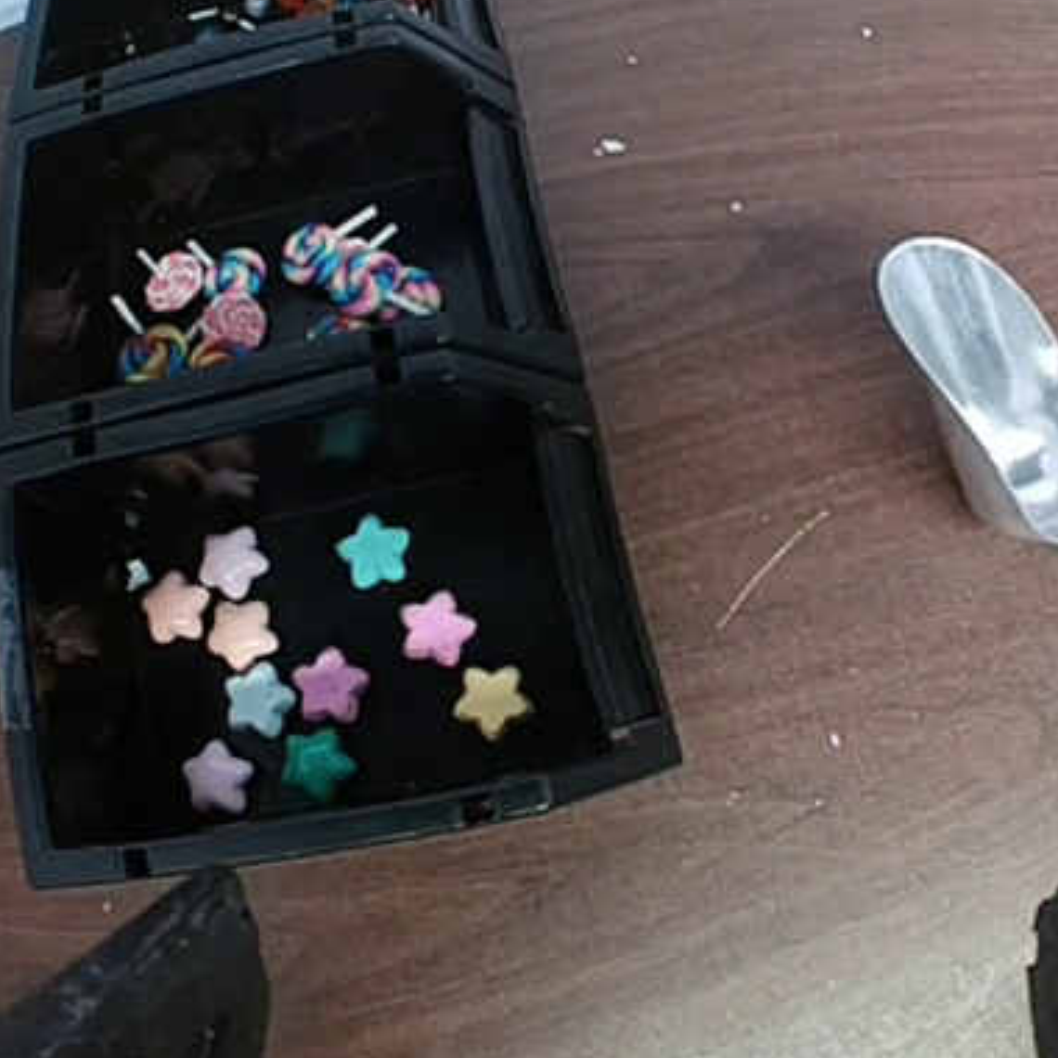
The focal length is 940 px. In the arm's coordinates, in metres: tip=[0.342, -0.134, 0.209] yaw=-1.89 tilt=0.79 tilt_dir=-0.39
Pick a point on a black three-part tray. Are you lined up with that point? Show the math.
Black three-part tray: at (444, 424)
Where the gripper would land if it went straight down: (604, 841)
Gap right in the image ~ -0.049 m
Gap up in the image ~ 0.117 m
Image right, in the arm's axes = (cos(yaw), sin(yaw)) = (cos(-1.89), sin(-1.89)) = (-0.314, -0.949)
Image up, in the arm's axes = (-sin(yaw), cos(yaw)) = (0.949, -0.314)
Move = gap right * image right + gap up * image up = -0.049 * (-0.314, -0.949) + 0.117 * (0.949, -0.314) = (0.126, 0.010) m
Goal = tip + move = (0.342, -0.134) + (0.126, 0.010) = (0.468, -0.124) m
Length of the move = sqrt(0.126**2 + 0.010**2) = 0.126 m
Lined up (within 0.02 m)? 0.126 >= 0.02, so no
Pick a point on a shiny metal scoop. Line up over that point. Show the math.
Shiny metal scoop: at (1020, 424)
Where the gripper would land if it went straight down: (604, 841)
Gap right in the image ~ 0.140 m
Gap up in the image ~ 0.135 m
Image right, in the arm's axes = (cos(yaw), sin(yaw)) = (cos(-1.89), sin(-1.89)) = (-0.314, -0.949)
Image up, in the arm's axes = (-sin(yaw), cos(yaw)) = (0.949, -0.314)
Move = gap right * image right + gap up * image up = 0.140 * (-0.314, -0.949) + 0.135 * (0.949, -0.314) = (0.084, -0.175) m
Goal = tip + move = (0.342, -0.134) + (0.084, -0.175) = (0.426, -0.309) m
Length of the move = sqrt(0.084**2 + (-0.175)**2) = 0.194 m
Lined up to begin with (within 0.02 m)? 0.194 >= 0.02, so no
